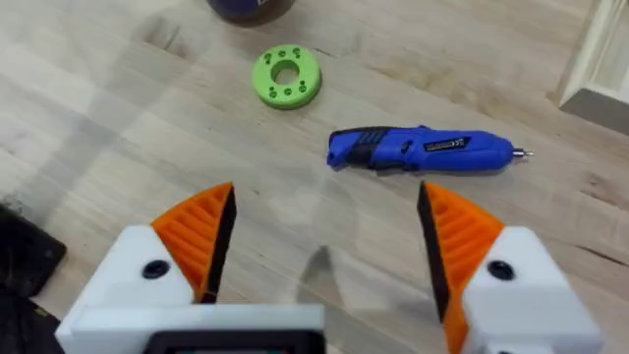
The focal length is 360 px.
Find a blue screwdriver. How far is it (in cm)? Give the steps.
Location: (376, 147)
Edge pixels: (329, 146), (524, 149)
Span in the image = √((524 − 329)² + (149 − 146)²) = 195 px
Physical span ≈ 22.3 cm
Depth = focal length × physical span ÷ span in the image = 360 × 22.3 ÷ 195 = 41.2 cm
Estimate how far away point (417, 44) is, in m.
0.479
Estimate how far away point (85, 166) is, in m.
0.480
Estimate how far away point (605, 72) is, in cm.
39.5
